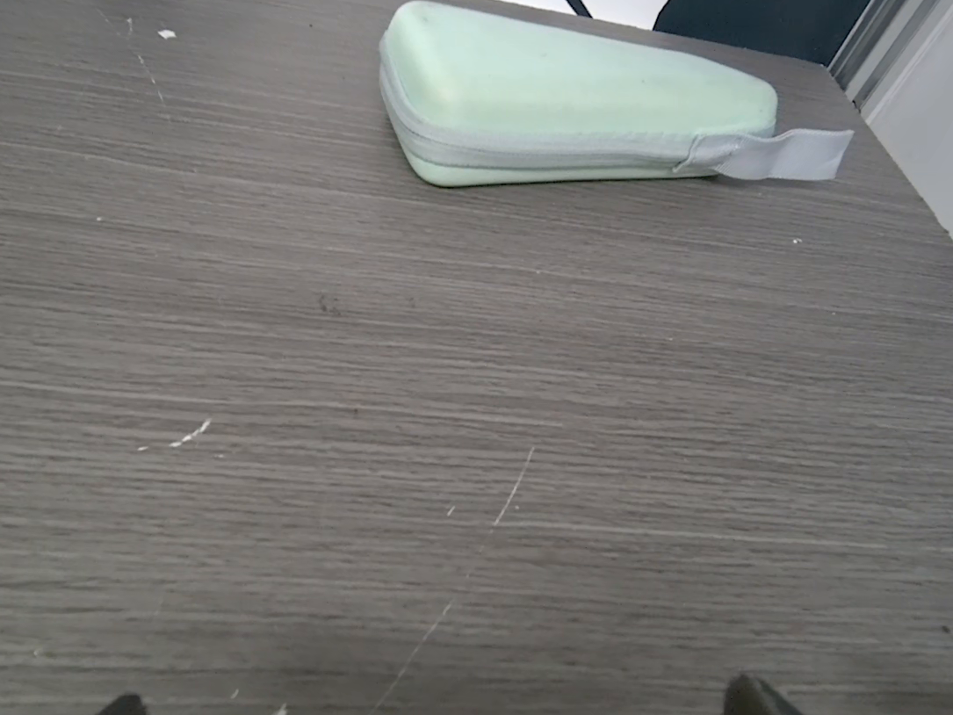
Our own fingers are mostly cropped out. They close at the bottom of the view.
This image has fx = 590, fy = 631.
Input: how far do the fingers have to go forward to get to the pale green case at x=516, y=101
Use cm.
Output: 17.7 centimeters
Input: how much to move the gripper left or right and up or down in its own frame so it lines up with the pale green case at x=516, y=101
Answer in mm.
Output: right by 28 millimeters, then up by 70 millimeters
